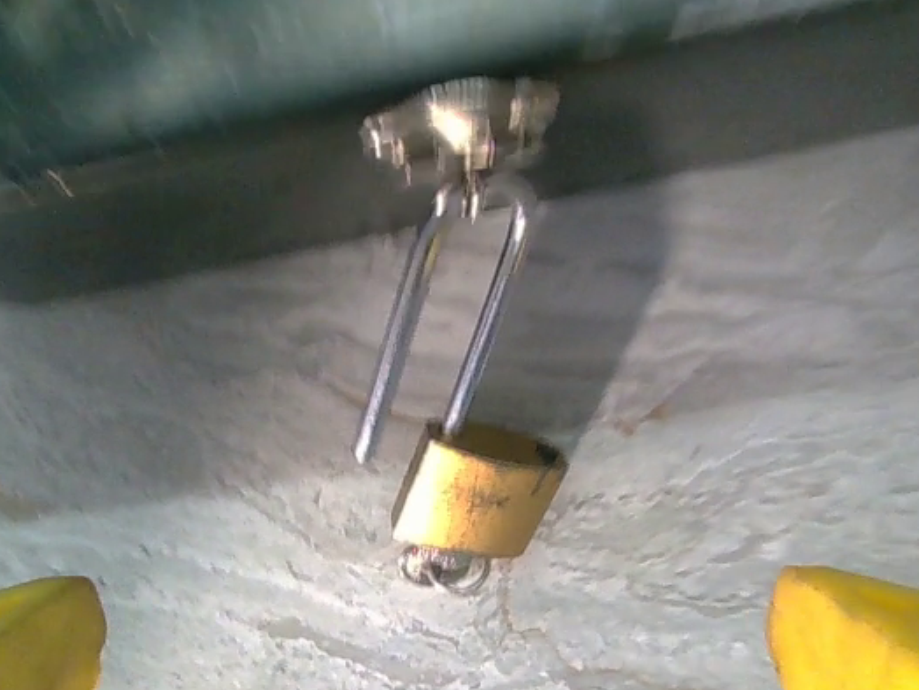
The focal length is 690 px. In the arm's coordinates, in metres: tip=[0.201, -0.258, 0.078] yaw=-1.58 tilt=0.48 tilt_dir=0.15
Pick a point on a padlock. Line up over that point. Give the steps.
Padlock: pixel (476, 488)
Spot straight below the gripper: (449, 532)
Gap right in the picture ≈ 0.005 m
Gap up in the picture ≈ 0.009 m
Picture right, in the arm's axes = (cos(yaw), sin(yaw)) = (cos(-1.58), sin(-1.58)) = (-0.009, -1.000)
Picture up, in the arm's axes = (-sin(yaw), cos(yaw)) = (1.000, -0.009)
Move = gap right * picture right + gap up * picture up = 0.005 * (-0.009, -1.000) + 0.009 * (1.000, -0.009) = (0.009, -0.005) m
New position = tip + move = (0.201, -0.258) + (0.009, -0.005) = (0.210, -0.263) m
Distance to move = sqrt(0.009^2 + (-0.005)^2) = 0.010 m
Lined up before the move (within 0.02 m)? 0.010 < 0.02, so yes
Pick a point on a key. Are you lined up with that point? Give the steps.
Key: pixel (442, 567)
Spot straight below the gripper: (449, 532)
Gap right in the picture ≈ -0.003 m
Gap up in the picture ≈ -0.012 m
Picture right, in the arm's axes = (cos(yaw), sin(yaw)) = (cos(-1.58), sin(-1.58)) = (-0.009, -1.000)
Picture up, in the arm's axes = (-sin(yaw), cos(yaw)) = (1.000, -0.009)
Move = gap right * picture right + gap up * picture up = -0.003 * (-0.009, -1.000) + (-0.012) * (1.000, -0.009) = (-0.012, 0.003) m
New position = tip + move = (0.201, -0.258) + (-0.012, 0.003) = (0.189, -0.255) m
Distance to move = sqrt((-0.012)^2 + 0.003^2) = 0.012 m
Lined up (within 0.02 m)? 0.012 < 0.02, so yes
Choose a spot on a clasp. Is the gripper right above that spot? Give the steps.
Clasp: pixel (456, 120)
Spot straight below the gripper: (449, 532)
Gap right in the picture ≈ 0.004 m
Gap up in the picture ≈ 0.062 m
Picture right, in the arm's axes = (cos(yaw), sin(yaw)) = (cos(-1.58), sin(-1.58)) = (-0.009, -1.000)
Picture up, in the arm's axes = (-sin(yaw), cos(yaw)) = (1.000, -0.009)
Move = gap right * picture right + gap up * picture up = 0.004 * (-0.009, -1.000) + 0.062 * (1.000, -0.009) = (0.062, -0.005) m
New position = tip + move = (0.201, -0.258) + (0.062, -0.005) = (0.263, -0.263) m
Distance to move = sqrt(0.062^2 + (-0.005)^2) = 0.062 m
Lined up (within 0.02 m)? 0.062 >= 0.02, so no
